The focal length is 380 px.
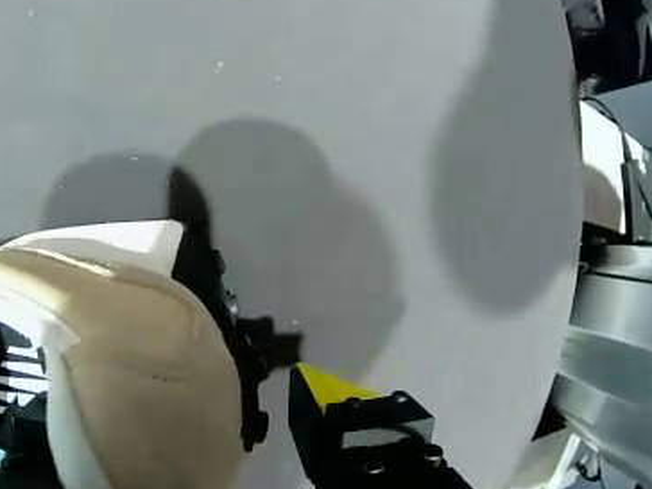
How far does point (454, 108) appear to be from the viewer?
18.6 centimetres

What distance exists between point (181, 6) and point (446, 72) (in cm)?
13.9

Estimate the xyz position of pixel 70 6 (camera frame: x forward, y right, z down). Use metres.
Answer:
(0.120, -0.111, -0.112)

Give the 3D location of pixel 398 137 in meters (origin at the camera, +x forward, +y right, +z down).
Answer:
(0.176, 0.036, -0.051)

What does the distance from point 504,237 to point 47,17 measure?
26.4 centimetres

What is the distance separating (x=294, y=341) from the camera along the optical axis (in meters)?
0.166

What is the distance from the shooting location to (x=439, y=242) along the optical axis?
187 mm

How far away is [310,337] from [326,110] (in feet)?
0.335

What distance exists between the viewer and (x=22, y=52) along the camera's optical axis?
114 millimetres

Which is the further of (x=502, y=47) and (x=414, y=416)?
(x=502, y=47)

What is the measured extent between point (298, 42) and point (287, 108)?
34mm

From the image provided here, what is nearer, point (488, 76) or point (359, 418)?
point (359, 418)

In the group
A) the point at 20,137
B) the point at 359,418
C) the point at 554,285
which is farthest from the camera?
the point at 554,285

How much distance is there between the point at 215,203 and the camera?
5.92 inches

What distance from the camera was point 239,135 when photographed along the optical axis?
0.497 ft

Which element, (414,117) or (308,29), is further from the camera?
(414,117)

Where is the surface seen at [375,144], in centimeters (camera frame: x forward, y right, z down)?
(17.2, 2.4, -4.6)

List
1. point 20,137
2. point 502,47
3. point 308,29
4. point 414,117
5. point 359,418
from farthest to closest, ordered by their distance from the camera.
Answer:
point 502,47 > point 414,117 > point 308,29 > point 20,137 > point 359,418

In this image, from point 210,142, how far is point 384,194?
0.268 ft

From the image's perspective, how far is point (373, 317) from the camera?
17.8cm

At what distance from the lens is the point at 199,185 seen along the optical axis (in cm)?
14.8

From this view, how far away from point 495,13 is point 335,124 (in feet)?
0.491

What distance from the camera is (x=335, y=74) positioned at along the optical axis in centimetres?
16.4
